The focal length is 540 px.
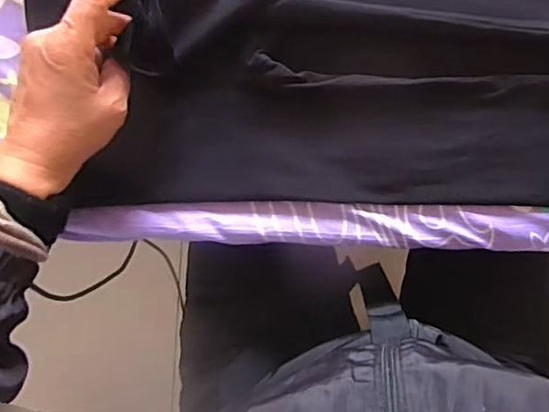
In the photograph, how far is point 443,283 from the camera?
60.7cm

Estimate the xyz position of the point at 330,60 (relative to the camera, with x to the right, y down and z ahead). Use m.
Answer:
(0.051, -0.125, 0.464)

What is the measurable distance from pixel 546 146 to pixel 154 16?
33.6 centimetres

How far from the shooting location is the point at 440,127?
17.73 inches

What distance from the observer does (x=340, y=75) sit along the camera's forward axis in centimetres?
45.1

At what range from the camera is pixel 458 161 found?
455mm

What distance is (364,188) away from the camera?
18.25 inches

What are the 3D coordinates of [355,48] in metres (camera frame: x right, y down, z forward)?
(0.073, -0.136, 0.463)

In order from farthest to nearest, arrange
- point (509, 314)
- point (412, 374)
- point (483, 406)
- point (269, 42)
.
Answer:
1. point (509, 314)
2. point (269, 42)
3. point (412, 374)
4. point (483, 406)

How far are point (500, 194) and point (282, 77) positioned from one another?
0.215m

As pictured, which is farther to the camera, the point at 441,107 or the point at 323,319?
the point at 323,319

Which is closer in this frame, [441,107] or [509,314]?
[441,107]

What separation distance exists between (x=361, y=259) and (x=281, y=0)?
32.4 centimetres

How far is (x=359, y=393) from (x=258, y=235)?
0.219m

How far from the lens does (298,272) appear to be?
62.2cm

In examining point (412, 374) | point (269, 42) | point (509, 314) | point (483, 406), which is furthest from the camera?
point (509, 314)

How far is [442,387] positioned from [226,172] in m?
0.273

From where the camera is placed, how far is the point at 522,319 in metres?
0.570

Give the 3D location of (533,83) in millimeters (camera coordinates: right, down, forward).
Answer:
(223, -106, 428)

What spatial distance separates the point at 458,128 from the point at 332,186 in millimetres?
122

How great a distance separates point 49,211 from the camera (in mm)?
446

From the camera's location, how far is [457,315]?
58.9cm

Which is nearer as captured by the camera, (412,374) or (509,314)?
(412,374)
